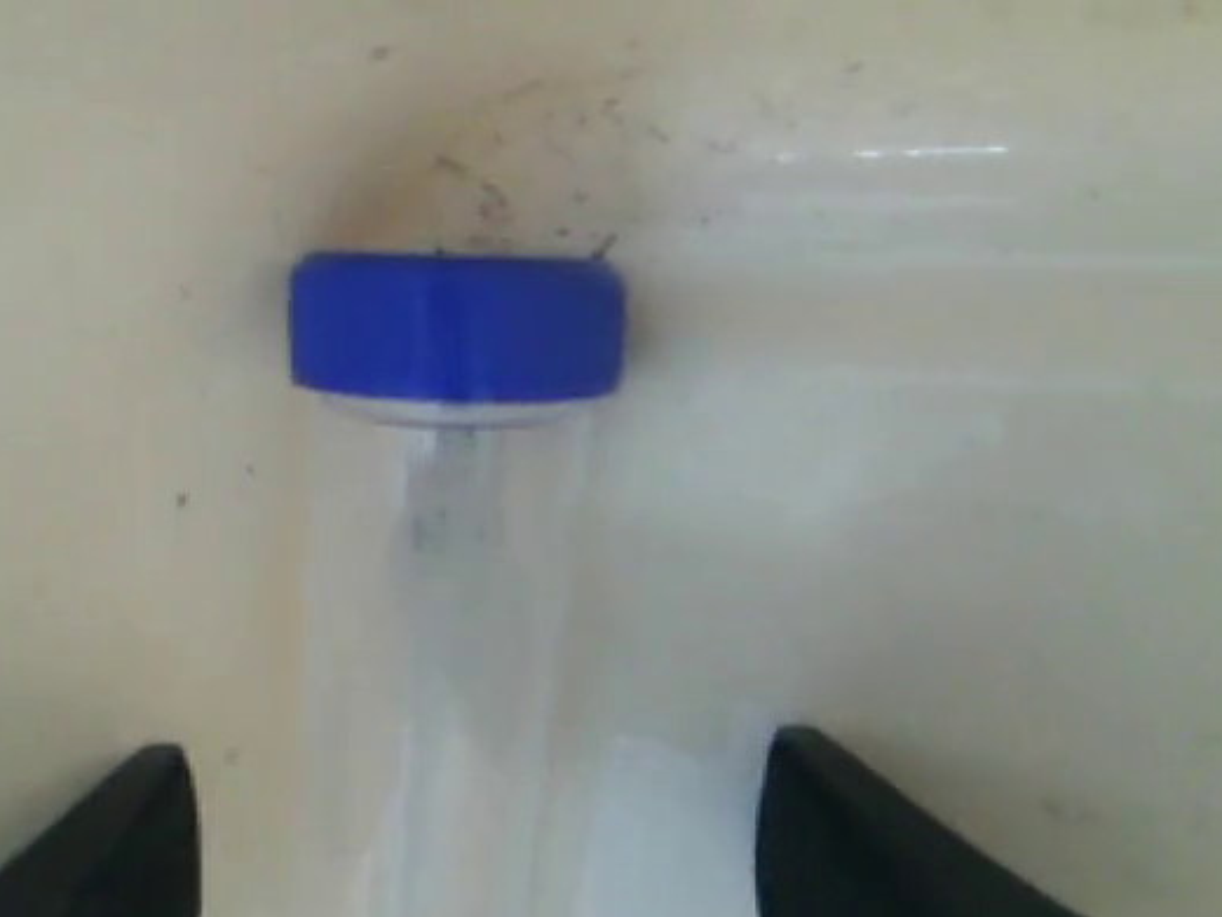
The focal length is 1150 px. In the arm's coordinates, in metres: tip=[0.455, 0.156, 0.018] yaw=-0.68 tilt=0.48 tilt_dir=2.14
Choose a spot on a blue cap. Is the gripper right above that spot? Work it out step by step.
Blue cap: pixel (456, 324)
Going straight down, the gripper lands at: (533, 763)
Error right in the picture ~ 0.003 m
Error up in the picture ~ 0.052 m
Picture right, in the arm's axes = (cos(yaw), sin(yaw)) = (cos(-0.68), sin(-0.68)) = (0.778, -0.629)
Picture up, in the arm's axes = (-sin(yaw), cos(yaw)) = (0.629, 0.778)
Move = error right * picture right + error up * picture up = 0.003 * (0.778, -0.629) + 0.052 * (0.629, 0.778) = (0.035, 0.039) m
Goal = tip + move = (0.455, 0.156) + (0.035, 0.039) = (0.490, 0.195) m
Length of the move = sqrt(0.035**2 + 0.039**2) = 0.052 m
Lined up (within 0.02 m)? 0.052 >= 0.02, so no
